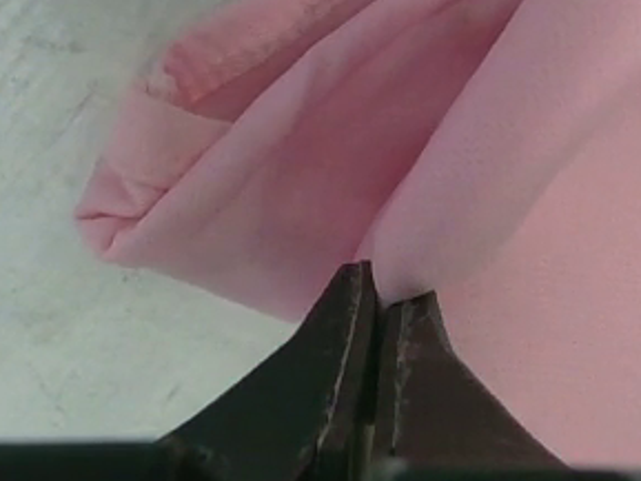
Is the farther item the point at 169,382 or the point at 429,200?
the point at 169,382

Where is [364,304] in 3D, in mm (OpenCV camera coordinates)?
(6, 9, 125)

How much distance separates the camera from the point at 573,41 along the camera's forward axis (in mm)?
127

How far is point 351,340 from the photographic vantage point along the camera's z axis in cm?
10.9

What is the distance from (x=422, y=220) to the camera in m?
0.135

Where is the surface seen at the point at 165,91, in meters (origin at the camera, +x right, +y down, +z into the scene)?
(-0.028, -0.027, 0.161)

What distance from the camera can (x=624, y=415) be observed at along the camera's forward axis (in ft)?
0.619

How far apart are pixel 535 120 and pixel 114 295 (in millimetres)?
96

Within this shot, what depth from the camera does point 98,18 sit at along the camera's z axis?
155 millimetres

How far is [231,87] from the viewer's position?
0.161 metres

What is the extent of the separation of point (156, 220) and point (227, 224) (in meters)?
0.013

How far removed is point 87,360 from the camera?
189mm

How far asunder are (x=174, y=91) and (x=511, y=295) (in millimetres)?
74

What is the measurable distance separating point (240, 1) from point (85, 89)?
0.032m

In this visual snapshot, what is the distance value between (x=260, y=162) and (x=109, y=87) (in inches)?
1.19

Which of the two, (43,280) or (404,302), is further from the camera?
(43,280)

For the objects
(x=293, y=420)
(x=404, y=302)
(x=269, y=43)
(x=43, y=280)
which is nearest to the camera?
(x=293, y=420)

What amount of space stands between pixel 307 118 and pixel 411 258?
41 mm

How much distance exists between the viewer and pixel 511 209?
0.136 meters

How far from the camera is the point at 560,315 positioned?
172mm

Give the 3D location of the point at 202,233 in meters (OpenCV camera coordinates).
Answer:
(-0.022, -0.001, 0.171)

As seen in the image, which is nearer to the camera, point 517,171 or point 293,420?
point 293,420

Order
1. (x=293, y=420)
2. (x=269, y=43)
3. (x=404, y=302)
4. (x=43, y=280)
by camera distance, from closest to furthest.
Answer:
(x=293, y=420) → (x=404, y=302) → (x=269, y=43) → (x=43, y=280)
